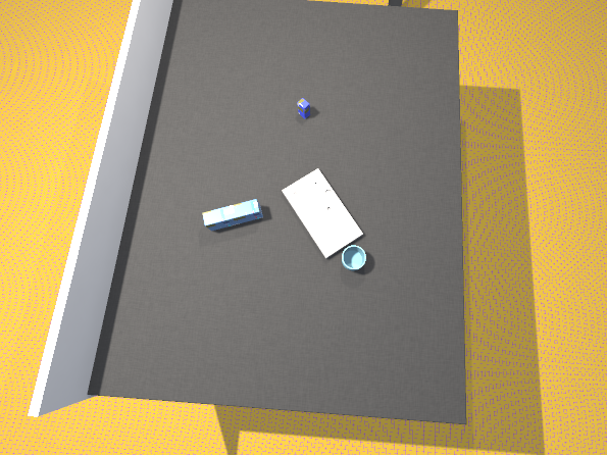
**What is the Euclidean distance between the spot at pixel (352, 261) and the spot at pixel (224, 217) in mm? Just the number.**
346

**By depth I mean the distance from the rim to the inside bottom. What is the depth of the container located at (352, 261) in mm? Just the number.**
46

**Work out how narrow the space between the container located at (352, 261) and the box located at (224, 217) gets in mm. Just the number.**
235

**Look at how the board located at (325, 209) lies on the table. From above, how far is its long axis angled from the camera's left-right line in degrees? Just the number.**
58

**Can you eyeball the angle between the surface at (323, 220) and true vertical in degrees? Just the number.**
90

